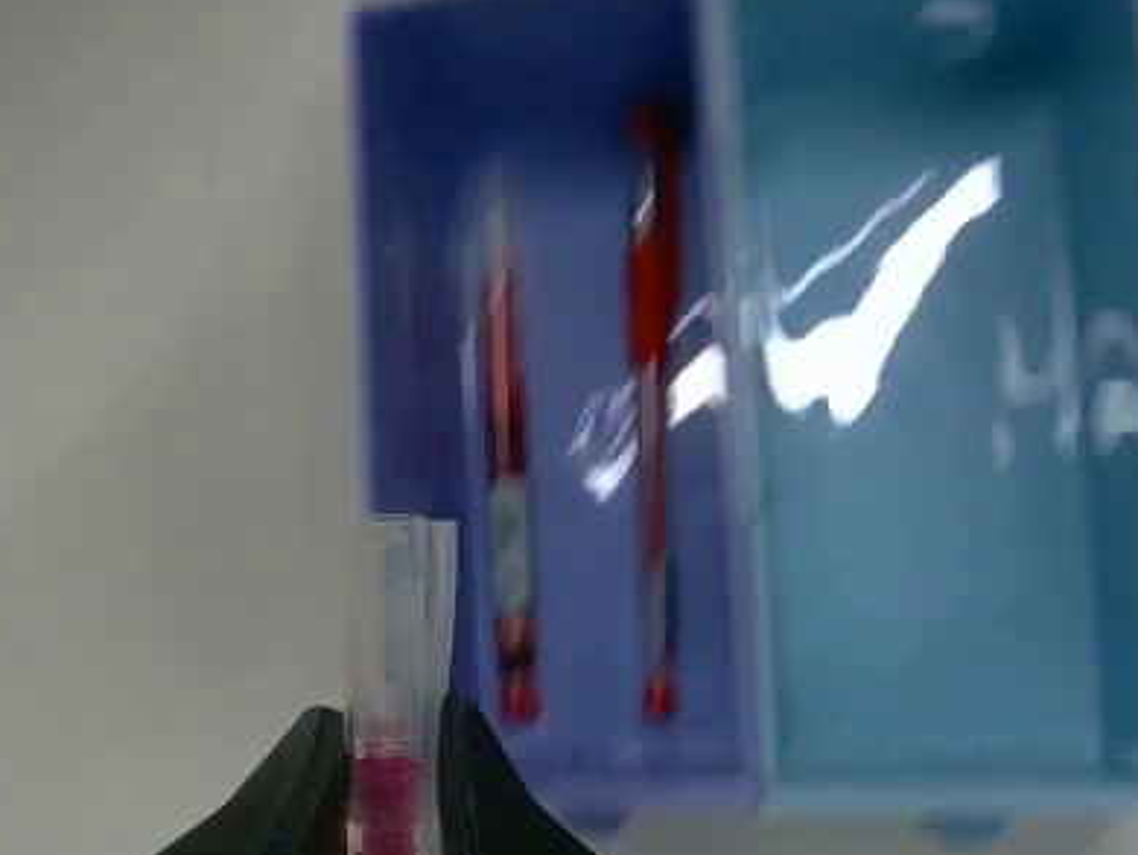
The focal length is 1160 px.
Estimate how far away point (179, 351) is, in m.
0.323
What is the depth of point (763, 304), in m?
0.272
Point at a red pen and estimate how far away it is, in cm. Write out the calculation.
Position in the image: (655, 237)
Edges: (655, 106), (655, 719)
Span in pixels = 719 - 106 = 613 px
Real span ≈ 14.9 cm
Distance from the camera = focal length · real span / span in pixels = 1160 · 14.9 / 613 = 28.2 cm
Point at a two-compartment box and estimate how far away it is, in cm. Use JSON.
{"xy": [946, 602], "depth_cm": 25.7}
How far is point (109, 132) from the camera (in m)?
0.335
